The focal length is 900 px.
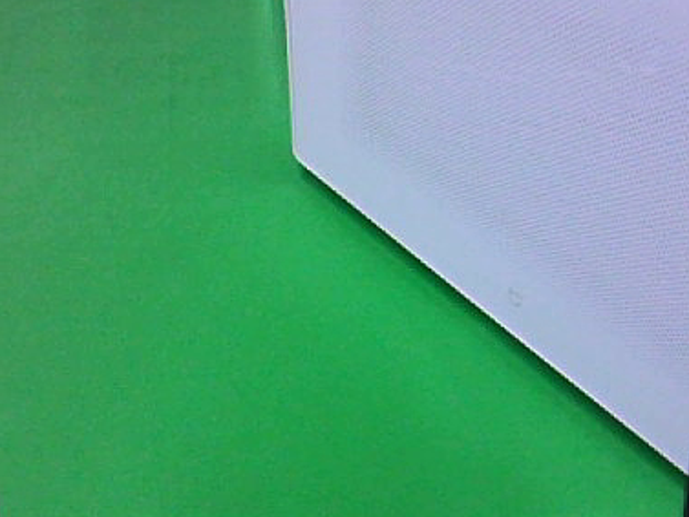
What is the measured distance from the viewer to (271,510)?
1.331 feet

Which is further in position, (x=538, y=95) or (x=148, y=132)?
(x=148, y=132)

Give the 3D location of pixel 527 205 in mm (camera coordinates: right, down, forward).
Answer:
(81, -23, 400)

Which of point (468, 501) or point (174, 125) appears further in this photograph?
point (174, 125)

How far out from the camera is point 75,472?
42.0 centimetres

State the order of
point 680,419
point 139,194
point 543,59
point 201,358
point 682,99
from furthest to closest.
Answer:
1. point 139,194
2. point 201,358
3. point 680,419
4. point 543,59
5. point 682,99

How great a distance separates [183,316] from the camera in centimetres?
48.4

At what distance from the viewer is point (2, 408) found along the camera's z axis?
44.5cm

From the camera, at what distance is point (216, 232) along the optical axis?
526 millimetres

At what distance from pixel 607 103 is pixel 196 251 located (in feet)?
0.864

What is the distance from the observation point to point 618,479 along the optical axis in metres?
0.414

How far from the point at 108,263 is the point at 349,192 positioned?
143 mm

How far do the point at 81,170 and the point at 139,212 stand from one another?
57mm

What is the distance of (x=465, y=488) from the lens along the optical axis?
412 millimetres

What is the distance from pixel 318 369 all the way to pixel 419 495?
8.5cm

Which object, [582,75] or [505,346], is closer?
[582,75]

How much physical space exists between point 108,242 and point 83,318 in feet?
0.188

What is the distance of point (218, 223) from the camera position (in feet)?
1.745

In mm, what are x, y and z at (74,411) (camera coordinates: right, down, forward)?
(-133, 75, 443)

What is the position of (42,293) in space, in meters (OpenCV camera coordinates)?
(-0.165, 0.019, 0.496)

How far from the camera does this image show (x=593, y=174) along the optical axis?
0.358 m

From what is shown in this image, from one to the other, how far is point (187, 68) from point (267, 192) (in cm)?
14.3

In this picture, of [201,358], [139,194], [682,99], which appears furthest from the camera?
[139,194]
